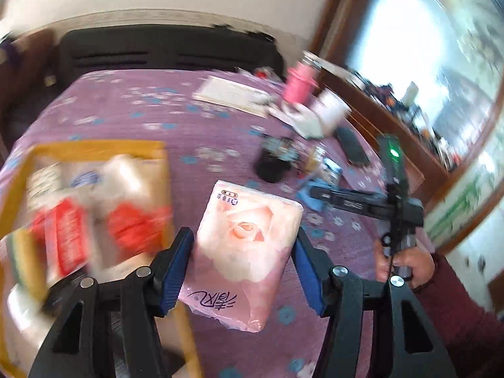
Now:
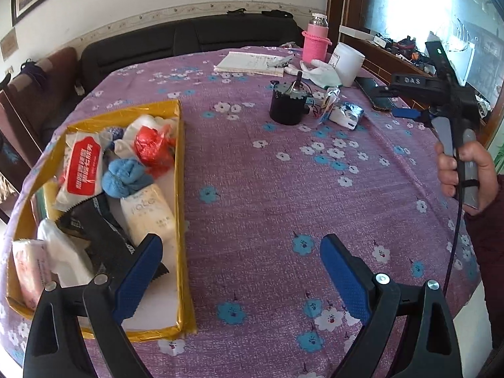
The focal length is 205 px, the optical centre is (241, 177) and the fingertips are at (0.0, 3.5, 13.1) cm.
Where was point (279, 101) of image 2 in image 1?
[267, 161]
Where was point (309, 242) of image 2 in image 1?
[290, 312]
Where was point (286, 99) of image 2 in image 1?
[275, 160]
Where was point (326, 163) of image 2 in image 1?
[306, 231]
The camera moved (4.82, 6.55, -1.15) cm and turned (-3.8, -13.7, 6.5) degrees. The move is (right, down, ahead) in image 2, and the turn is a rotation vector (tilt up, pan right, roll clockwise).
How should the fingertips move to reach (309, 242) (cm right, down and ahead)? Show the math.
Same point in image 1: (290, 312)
Lens distortion: too large to triangulate
Estimated depth ≈ 18.9 cm
Right of the camera ≈ 6.7 cm
Down from the camera ≈ 6.4 cm
From the fingertips = (right, down, depth) - fingertips = (6.7, 6.4, 18.9) - (0.0, 3.5, 13.1) = (6.7, 2.9, 5.8) cm
Between the fingers? no
